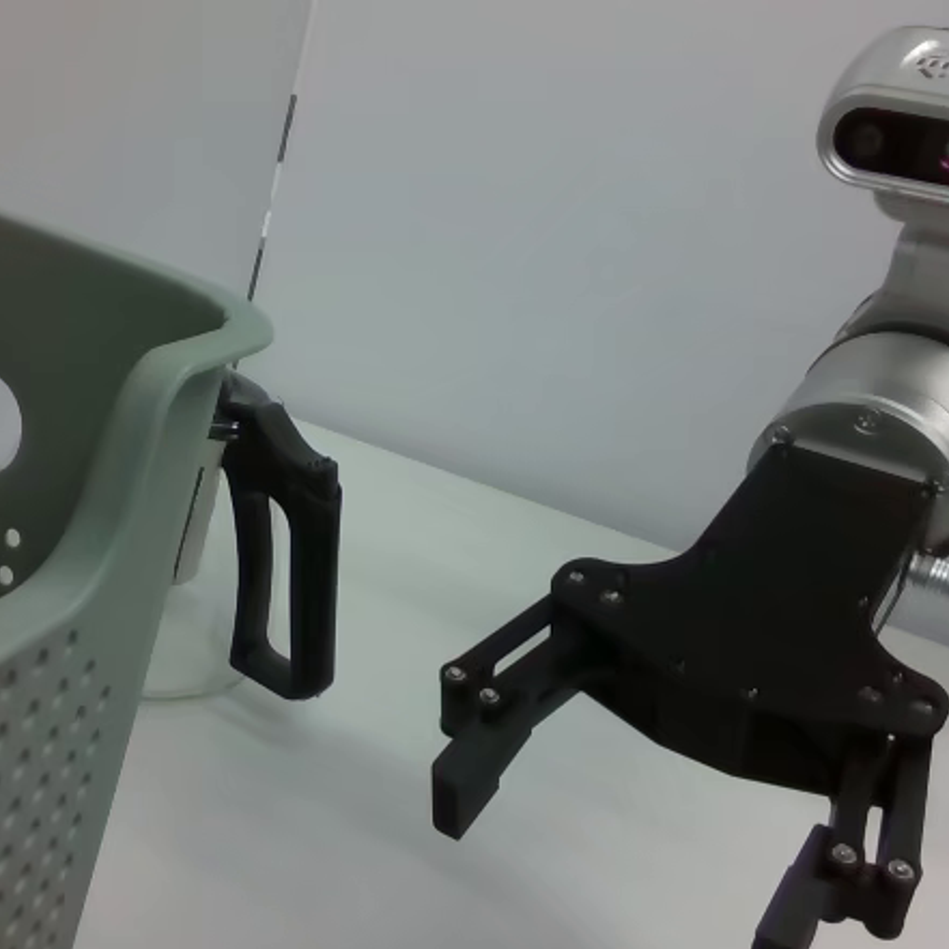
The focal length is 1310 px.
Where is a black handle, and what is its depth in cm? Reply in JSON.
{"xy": [270, 463], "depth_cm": 46.1}
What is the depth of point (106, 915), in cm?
38.1
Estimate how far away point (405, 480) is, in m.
0.826
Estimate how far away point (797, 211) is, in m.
0.784
